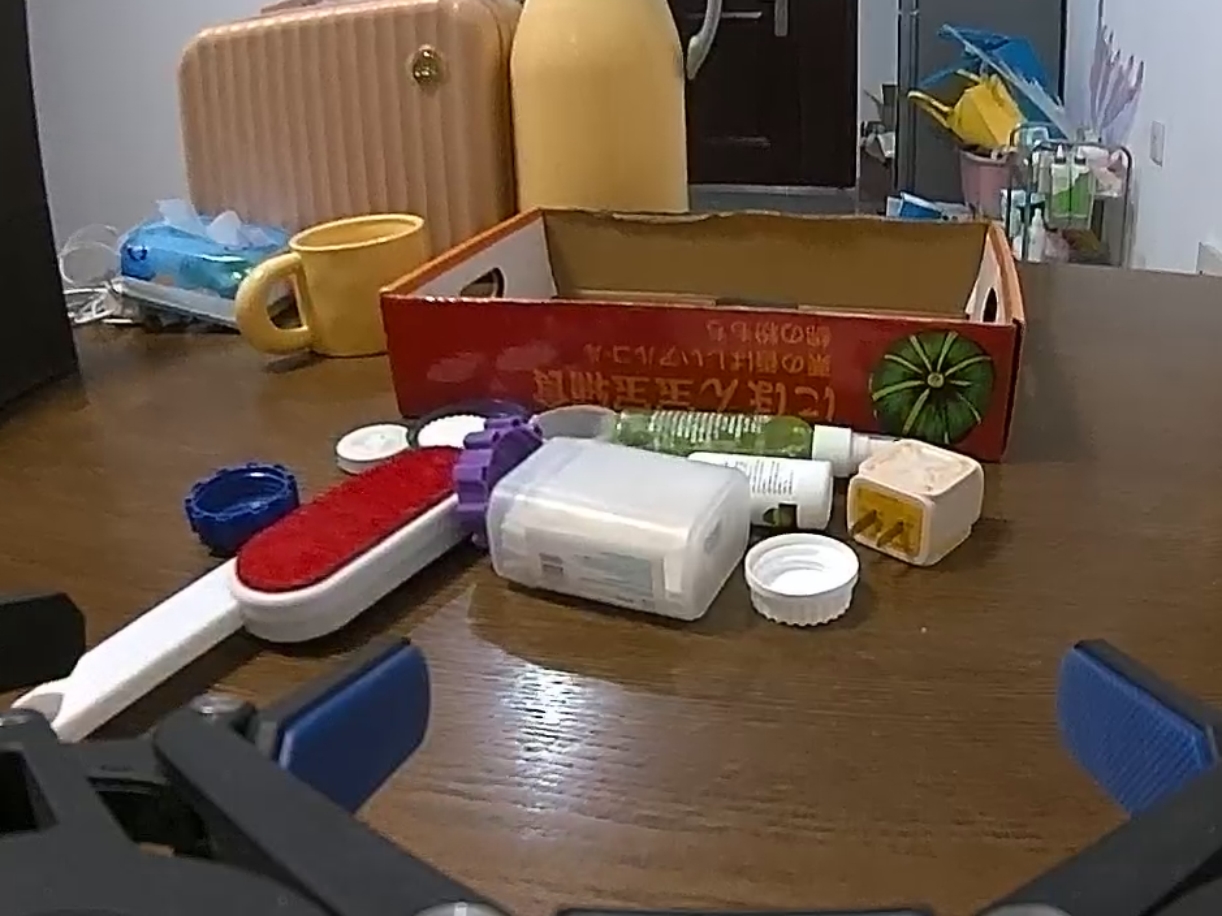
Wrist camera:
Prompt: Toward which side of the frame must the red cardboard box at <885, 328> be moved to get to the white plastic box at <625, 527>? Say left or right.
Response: Left.

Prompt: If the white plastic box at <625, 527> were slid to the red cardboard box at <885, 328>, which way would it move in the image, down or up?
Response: Up.

